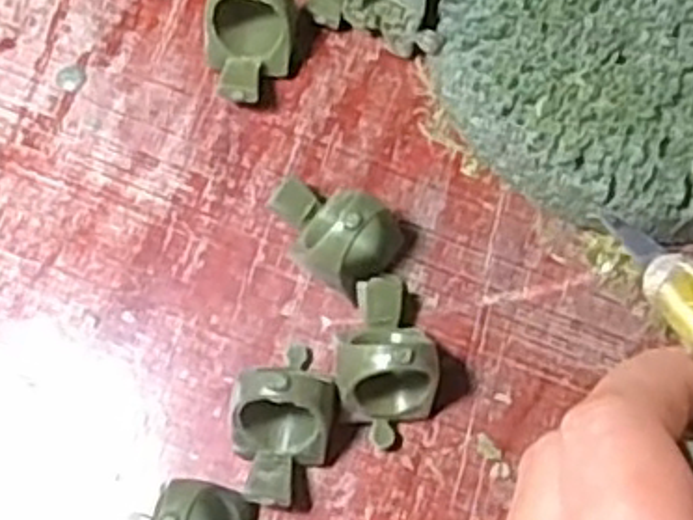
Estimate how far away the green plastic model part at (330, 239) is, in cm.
23.1
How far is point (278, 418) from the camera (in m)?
0.207
